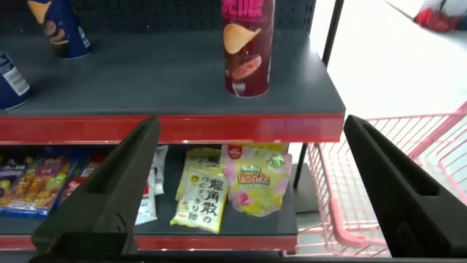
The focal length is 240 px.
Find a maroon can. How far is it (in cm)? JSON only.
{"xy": [246, 14], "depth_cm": 26.0}
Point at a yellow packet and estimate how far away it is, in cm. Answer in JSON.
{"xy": [200, 207], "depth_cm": 64.7}
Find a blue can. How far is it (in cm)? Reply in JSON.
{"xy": [15, 88], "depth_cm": 33.9}
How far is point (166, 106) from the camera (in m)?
0.329
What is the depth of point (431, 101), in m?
1.906
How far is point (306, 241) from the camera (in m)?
1.075
